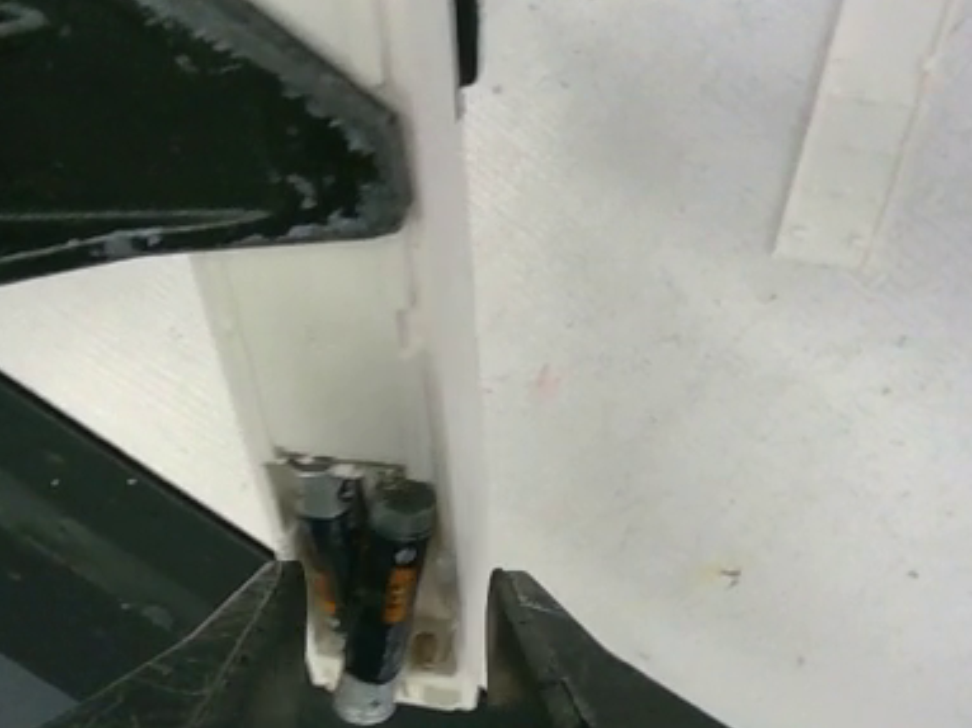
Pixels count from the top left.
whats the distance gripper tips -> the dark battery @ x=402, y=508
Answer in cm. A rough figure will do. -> About 2 centimeters.
